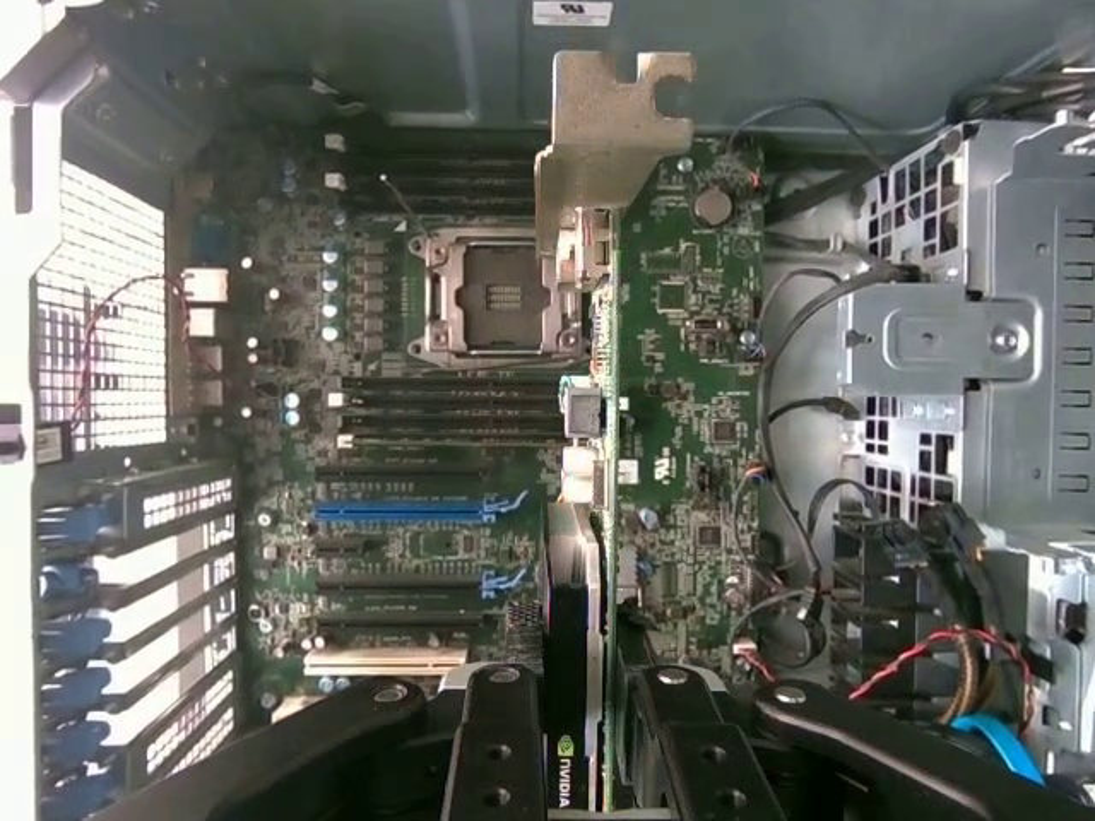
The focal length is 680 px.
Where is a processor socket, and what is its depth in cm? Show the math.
Position in the image: (497, 300)
Endpoints: (426, 297), (579, 297)
Size in pixels = 579 - 426 = 153 px
True size ≈ 8.2 cm
Depth = focal length * true size / size in pixels = 680 * 8.2 / 153 = 36.4 cm
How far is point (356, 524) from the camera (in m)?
0.368
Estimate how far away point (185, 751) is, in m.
0.305
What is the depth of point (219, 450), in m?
0.354
